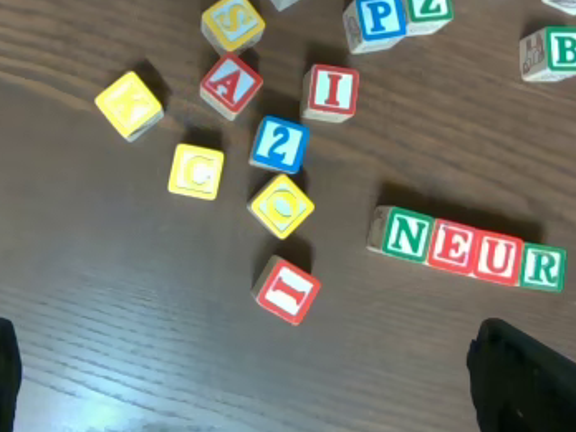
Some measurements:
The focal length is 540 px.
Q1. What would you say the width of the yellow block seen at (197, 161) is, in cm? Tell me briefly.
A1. The width across the yellow block seen at (197, 161) works out to 3.0 cm.

